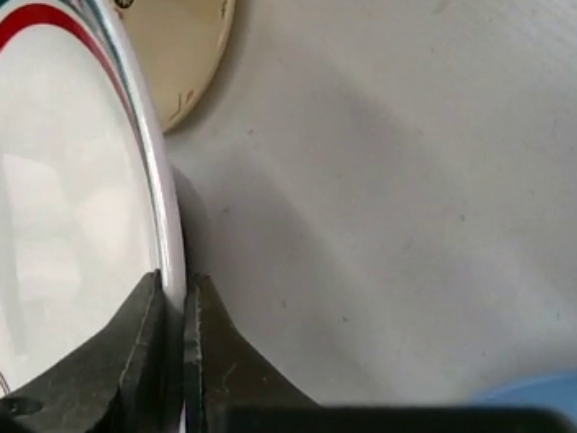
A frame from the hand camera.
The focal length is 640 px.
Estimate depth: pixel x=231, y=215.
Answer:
~349 mm
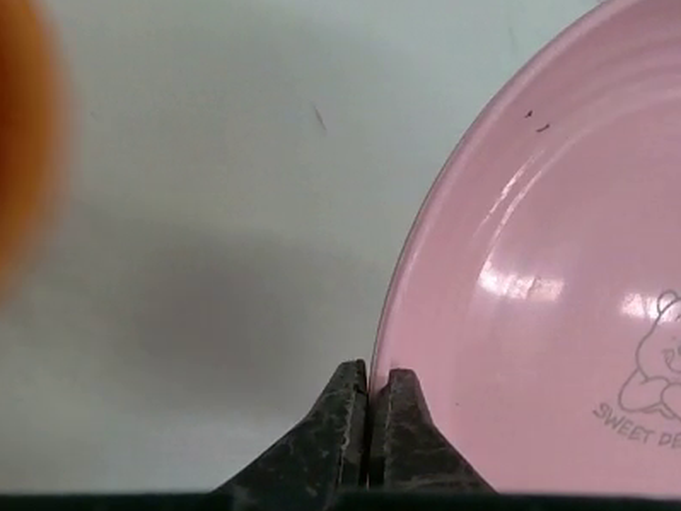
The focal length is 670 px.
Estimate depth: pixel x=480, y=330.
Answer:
~158 mm
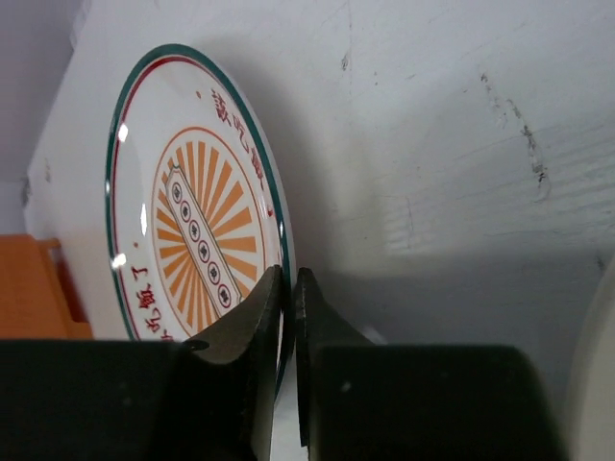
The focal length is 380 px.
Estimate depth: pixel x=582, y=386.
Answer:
~89 mm
